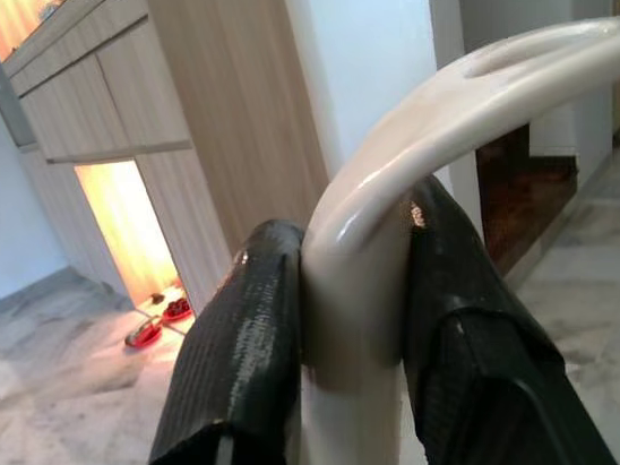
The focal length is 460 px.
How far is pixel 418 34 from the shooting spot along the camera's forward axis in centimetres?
109.2

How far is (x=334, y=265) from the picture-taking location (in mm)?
71

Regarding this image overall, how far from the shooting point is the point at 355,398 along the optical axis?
0.087m

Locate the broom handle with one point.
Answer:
[403, 158]

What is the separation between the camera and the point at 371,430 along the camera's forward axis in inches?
3.69

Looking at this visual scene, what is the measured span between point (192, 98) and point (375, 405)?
1136mm

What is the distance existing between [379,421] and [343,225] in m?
0.047

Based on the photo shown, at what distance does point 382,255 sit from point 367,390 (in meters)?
0.030

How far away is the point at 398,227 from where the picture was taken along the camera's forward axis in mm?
71

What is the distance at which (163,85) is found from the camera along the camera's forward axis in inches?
44.43

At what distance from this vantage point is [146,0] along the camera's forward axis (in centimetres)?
103.4

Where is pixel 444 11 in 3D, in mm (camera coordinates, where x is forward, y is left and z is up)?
(1067, -309, 510)

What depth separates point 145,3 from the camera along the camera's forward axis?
1041 mm

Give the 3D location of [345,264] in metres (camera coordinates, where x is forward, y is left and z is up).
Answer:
(0.071, -0.005, -0.005)
